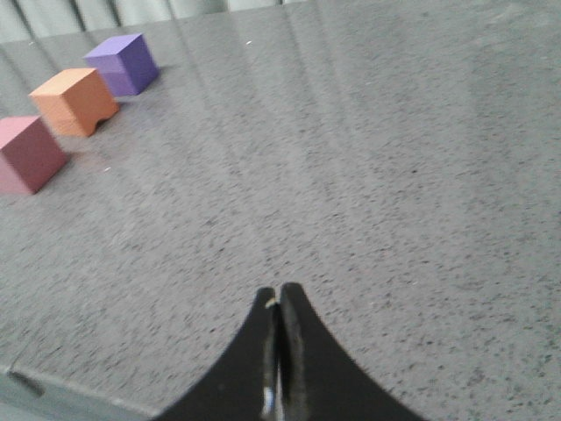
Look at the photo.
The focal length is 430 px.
How far back from the lens is pixel <245, 372>? (in cm)

Around 7.4 centimeters

please estimate depth for pixel <179, 133>
(in cm)

Around 48.2 centimeters

Depth estimate for pixel <178, 28>, please. (in cm)

Around 75.7 centimeters

